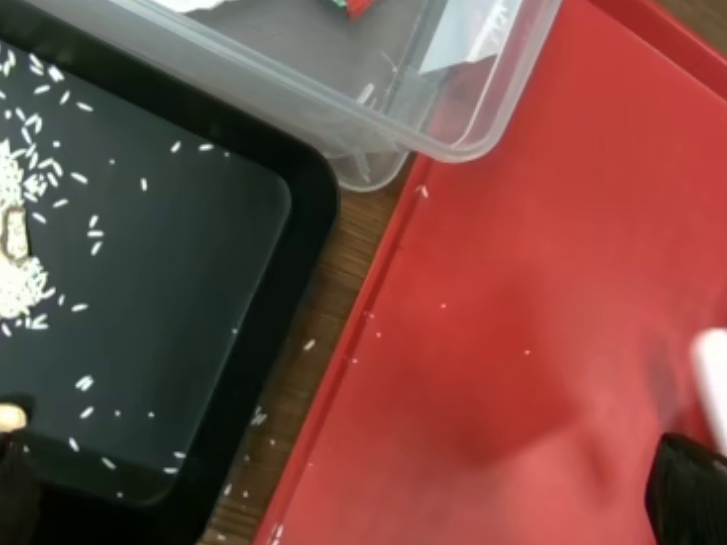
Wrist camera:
Side offset from my fingertips to the red tray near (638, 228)? (Unit: centimeters) Count left as positive.
-17.6
How far ahead of the fingertips, along the gripper's axis, is the red tray? (Unit: centimeters)
27.6
